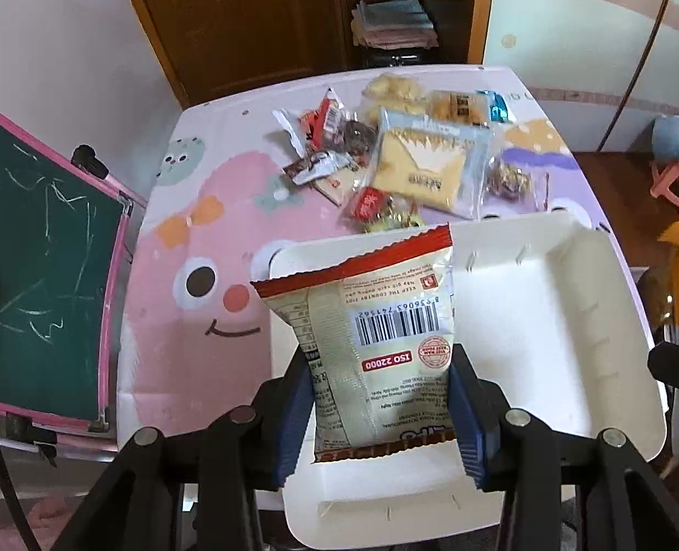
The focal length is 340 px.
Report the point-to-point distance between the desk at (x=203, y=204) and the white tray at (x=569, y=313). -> ~48.7 centimeters
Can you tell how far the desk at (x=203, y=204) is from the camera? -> ~44.5 centimeters
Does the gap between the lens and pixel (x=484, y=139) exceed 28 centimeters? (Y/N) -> Y
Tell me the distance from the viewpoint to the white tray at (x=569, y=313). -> ~30.0 centimeters
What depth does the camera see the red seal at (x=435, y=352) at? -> ~10.3 centimeters
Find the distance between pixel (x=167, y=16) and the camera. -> ~101.6 centimeters
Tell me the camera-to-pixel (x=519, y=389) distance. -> ~28.1 centimeters
